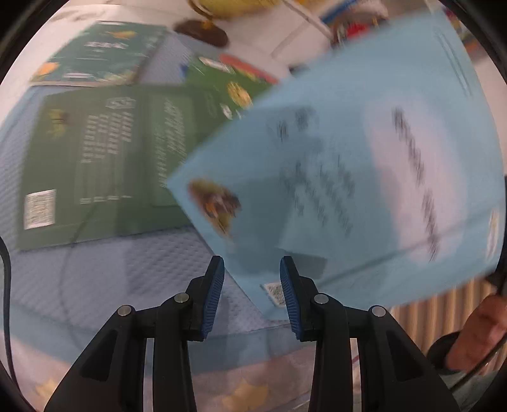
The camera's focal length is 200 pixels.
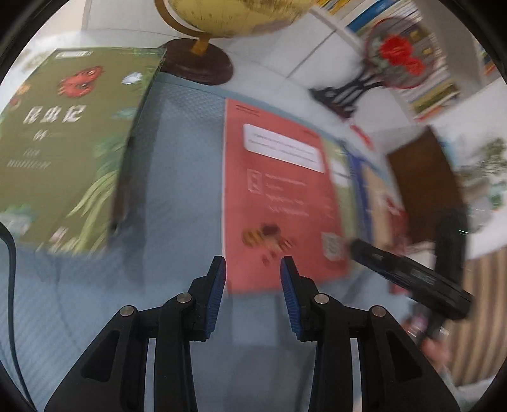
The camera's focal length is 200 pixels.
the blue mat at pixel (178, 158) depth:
16.2cm
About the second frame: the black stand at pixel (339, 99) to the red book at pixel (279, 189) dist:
36.6cm
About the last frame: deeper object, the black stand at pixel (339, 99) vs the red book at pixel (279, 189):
The black stand
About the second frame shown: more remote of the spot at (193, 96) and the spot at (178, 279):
The spot at (193, 96)
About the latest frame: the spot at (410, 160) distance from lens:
51.0cm
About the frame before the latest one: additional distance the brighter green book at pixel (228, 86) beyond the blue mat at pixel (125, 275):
10.9cm
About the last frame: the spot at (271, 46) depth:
28.1cm
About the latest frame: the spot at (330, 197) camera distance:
25.0cm
